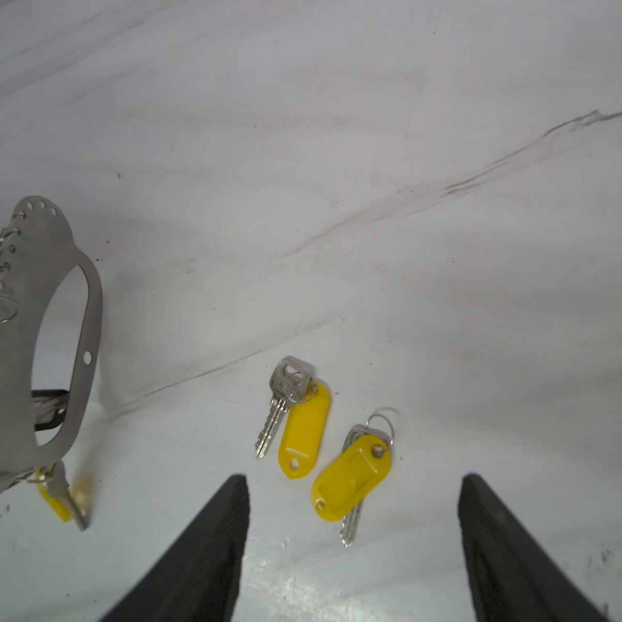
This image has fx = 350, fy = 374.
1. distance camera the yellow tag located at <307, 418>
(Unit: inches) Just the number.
7.7
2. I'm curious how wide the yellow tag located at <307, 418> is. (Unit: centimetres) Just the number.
2.1
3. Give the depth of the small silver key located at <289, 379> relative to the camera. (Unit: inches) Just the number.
8.1
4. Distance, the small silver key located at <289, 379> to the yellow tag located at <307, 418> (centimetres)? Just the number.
2.4
